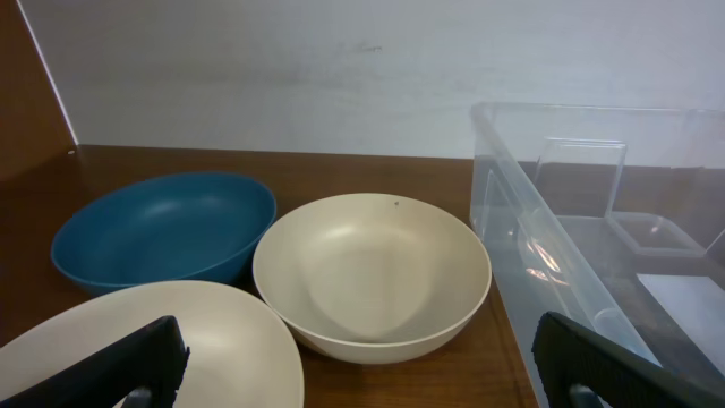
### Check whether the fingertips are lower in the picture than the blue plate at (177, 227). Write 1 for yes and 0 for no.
1

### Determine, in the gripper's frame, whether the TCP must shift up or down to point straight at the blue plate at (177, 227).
down

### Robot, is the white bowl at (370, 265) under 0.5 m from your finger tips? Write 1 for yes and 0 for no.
1

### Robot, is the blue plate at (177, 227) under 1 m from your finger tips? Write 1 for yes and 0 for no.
1

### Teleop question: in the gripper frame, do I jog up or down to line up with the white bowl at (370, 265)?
down

